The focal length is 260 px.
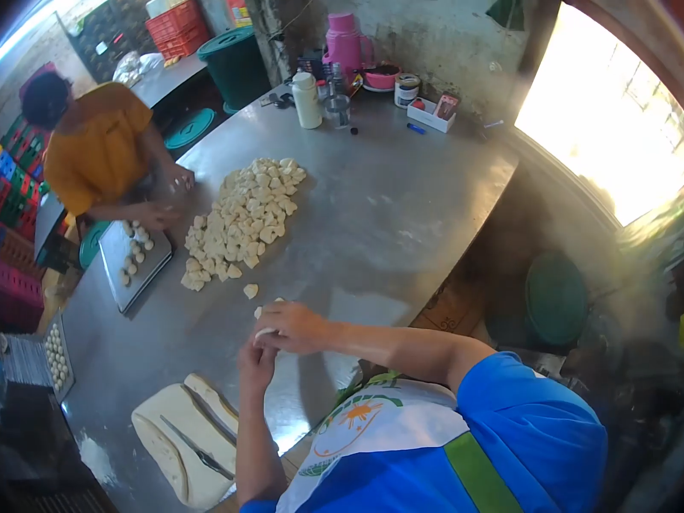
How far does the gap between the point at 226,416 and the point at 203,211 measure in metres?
0.67

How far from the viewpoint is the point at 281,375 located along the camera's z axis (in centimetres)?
64.0

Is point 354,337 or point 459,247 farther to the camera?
point 459,247

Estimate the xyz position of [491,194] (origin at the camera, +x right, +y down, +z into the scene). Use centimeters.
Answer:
(53.0, -22.2, 80.7)

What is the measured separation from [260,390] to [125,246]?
2.860 feet

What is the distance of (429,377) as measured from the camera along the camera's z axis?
0.38 meters

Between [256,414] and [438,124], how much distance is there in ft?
3.65

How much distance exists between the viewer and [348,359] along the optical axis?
0.67m

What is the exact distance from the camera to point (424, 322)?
1.53 metres

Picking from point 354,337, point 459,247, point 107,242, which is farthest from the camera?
point 107,242

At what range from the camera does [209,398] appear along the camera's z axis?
593 millimetres

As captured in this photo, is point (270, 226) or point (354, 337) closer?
point (354, 337)

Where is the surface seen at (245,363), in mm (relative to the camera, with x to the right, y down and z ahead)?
(-167, 186, 410)

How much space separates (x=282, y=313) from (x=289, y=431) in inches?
15.96

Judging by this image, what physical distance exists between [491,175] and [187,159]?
1.27 metres

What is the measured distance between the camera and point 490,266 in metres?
1.21

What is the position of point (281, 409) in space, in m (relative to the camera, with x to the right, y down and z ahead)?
(-0.161, 0.411, 0.605)

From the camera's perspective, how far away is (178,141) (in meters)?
1.62

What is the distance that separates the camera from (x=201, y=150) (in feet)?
3.29

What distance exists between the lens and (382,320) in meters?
0.69

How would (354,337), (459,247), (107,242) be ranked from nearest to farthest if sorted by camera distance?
(354,337) < (459,247) < (107,242)

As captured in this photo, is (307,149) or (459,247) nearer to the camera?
(459,247)

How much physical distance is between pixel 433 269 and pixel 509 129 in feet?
2.33
